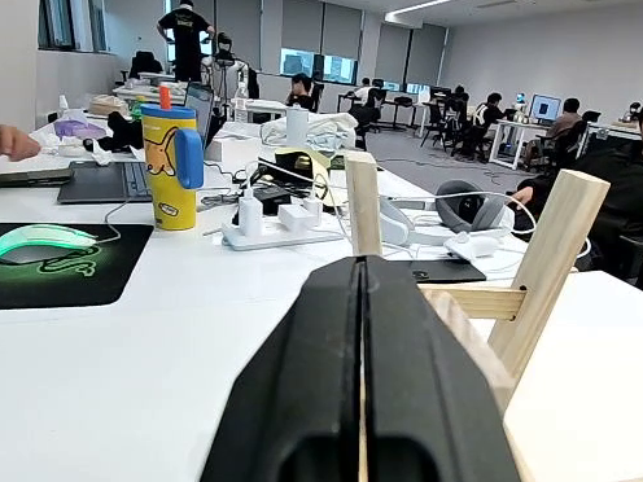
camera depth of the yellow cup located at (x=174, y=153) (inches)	25.8
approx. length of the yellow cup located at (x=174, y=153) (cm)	20.4
